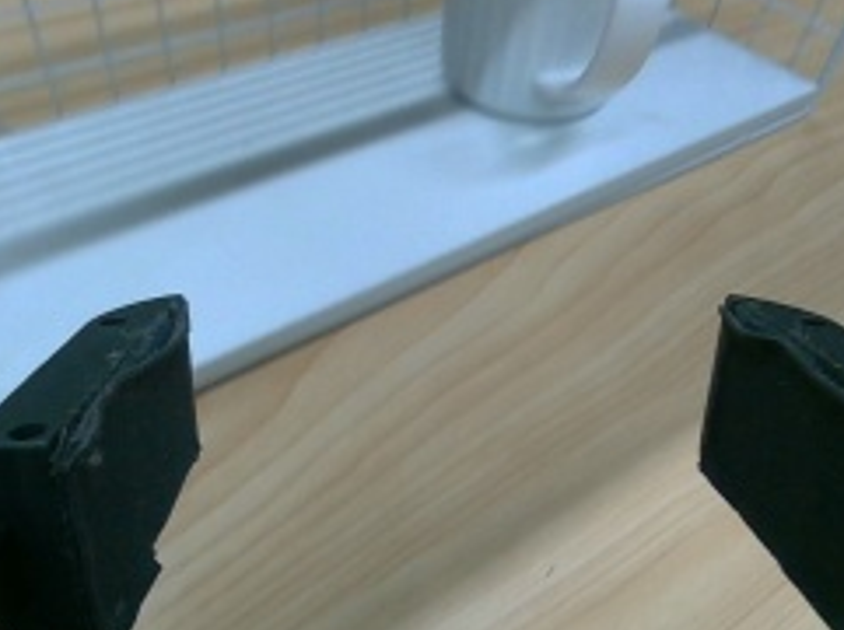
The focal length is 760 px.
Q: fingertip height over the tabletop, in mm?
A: 113
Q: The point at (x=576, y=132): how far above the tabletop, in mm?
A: 17
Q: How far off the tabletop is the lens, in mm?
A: 191
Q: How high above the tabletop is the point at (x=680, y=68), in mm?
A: 17
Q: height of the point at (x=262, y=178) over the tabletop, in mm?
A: 15
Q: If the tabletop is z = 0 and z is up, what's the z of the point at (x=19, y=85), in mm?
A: 0
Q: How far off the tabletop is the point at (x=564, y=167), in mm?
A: 16
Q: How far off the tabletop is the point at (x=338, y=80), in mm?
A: 16
